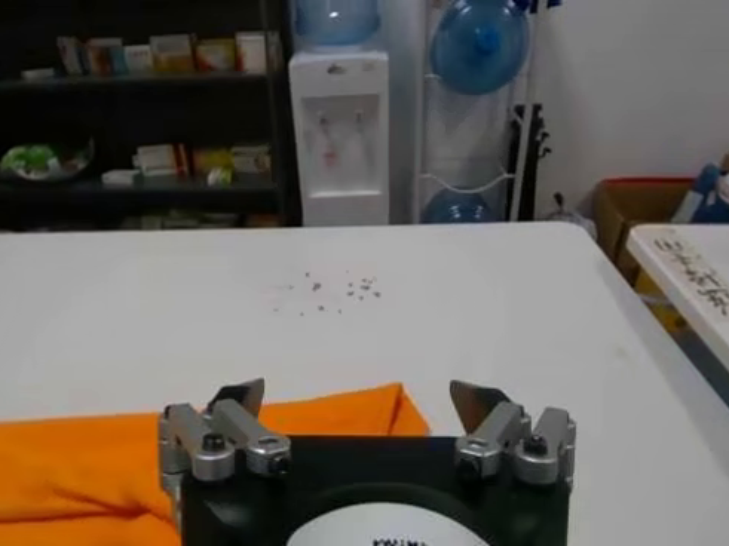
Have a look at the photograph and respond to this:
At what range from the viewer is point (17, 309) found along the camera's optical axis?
53.1 centimetres

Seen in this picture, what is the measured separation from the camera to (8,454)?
35.7cm

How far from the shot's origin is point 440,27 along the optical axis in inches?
56.51

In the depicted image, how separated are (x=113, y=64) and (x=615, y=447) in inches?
76.01

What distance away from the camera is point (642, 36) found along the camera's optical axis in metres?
1.696

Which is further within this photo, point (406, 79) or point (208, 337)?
point (406, 79)

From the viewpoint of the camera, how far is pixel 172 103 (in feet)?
6.014

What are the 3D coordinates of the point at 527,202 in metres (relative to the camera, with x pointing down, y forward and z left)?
(-0.259, 1.847, -0.597)

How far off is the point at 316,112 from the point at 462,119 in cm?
62.5

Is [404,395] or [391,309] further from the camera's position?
[391,309]

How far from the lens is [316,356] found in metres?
0.455

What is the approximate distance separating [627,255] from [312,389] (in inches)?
61.90

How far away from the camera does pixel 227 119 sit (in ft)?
6.100

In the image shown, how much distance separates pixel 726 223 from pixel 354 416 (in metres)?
1.751

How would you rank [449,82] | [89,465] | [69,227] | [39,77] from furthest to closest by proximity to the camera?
[69,227]
[39,77]
[449,82]
[89,465]

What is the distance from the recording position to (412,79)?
70.28 inches

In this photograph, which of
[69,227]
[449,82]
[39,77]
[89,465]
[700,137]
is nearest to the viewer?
[89,465]

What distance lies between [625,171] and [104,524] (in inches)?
81.61

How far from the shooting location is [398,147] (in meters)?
1.911

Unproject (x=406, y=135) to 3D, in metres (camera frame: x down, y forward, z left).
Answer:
(-0.522, 1.889, -0.155)

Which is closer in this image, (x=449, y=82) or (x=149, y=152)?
(x=449, y=82)

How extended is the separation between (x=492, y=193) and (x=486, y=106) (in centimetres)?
33.3

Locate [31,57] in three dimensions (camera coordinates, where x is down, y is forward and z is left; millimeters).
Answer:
(-819, 1784, 1262)
